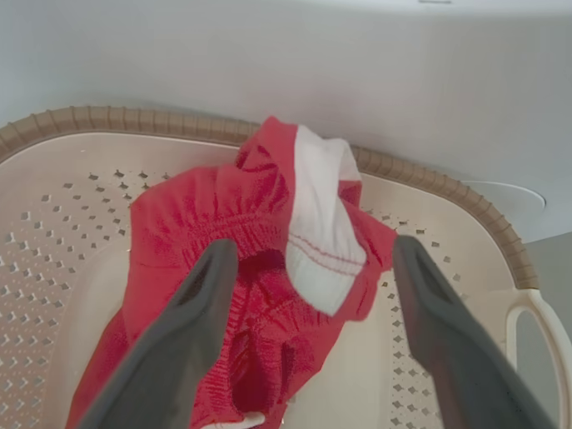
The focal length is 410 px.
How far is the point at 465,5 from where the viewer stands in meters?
0.139

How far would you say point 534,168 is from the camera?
0.822ft

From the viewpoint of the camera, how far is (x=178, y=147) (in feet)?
0.726

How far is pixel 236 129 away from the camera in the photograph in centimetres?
23.2

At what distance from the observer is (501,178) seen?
271mm

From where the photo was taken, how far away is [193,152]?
0.226 metres
